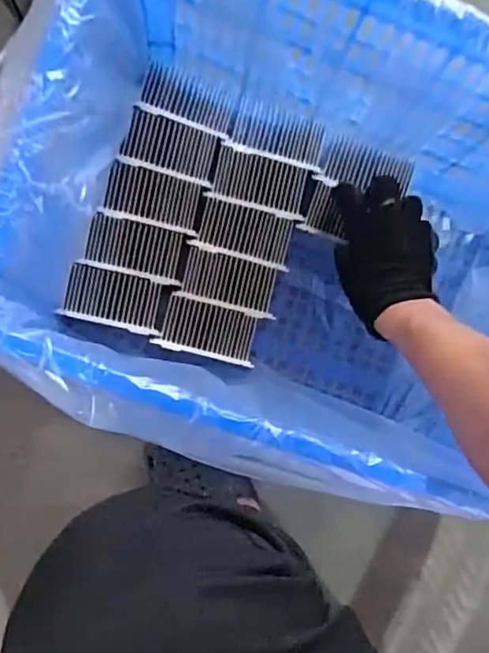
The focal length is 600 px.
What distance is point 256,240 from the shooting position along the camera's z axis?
64.4 centimetres

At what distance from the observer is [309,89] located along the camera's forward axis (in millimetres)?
628

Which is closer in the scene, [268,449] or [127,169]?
[268,449]

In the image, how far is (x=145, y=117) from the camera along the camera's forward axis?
630 millimetres

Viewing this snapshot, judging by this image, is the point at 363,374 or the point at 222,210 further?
the point at 363,374

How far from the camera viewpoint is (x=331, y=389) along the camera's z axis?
2.283 feet

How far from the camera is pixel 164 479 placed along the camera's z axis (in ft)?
2.132

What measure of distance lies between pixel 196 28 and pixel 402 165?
244 mm

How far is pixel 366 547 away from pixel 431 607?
126 millimetres

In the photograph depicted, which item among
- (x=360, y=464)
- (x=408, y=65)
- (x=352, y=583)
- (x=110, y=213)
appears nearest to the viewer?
(x=360, y=464)

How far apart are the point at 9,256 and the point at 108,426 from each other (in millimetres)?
141

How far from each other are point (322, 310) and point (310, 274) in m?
0.043

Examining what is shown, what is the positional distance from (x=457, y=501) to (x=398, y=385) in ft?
0.806

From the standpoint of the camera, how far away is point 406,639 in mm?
703

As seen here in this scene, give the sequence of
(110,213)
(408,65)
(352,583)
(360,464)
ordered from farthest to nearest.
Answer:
(352,583) > (110,213) > (408,65) > (360,464)

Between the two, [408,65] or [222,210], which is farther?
[222,210]

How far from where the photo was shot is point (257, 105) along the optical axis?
2.117 feet

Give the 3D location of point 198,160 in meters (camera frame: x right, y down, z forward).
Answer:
(-0.047, -0.166, 0.643)

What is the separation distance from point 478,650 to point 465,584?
0.084 m

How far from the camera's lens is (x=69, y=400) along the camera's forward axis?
1.410 ft

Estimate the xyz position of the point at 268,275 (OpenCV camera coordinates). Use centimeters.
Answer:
(2.6, -5.0, 64.1)

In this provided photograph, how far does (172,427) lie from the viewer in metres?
0.442

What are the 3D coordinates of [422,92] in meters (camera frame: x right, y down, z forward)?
(0.156, -0.200, 0.558)
